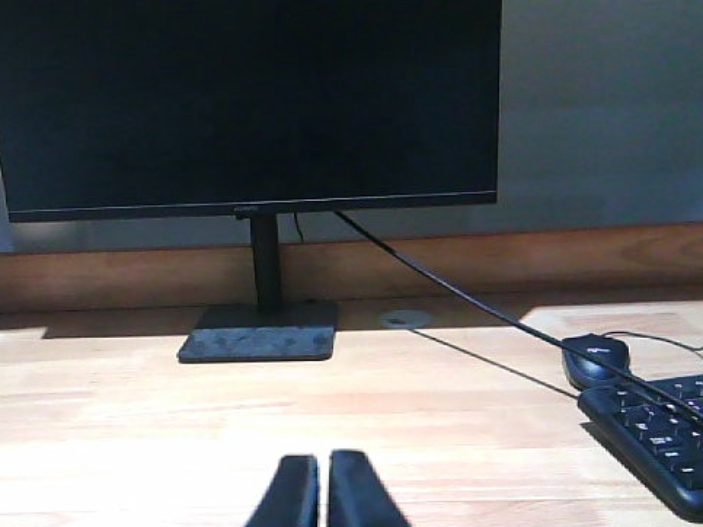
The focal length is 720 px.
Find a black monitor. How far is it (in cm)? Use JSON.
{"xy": [237, 101], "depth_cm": 75.3}
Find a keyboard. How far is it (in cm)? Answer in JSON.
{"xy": [700, 437], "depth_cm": 53.8}
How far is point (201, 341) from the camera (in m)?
0.835
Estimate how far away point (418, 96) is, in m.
0.746
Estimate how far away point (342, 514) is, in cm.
9.5
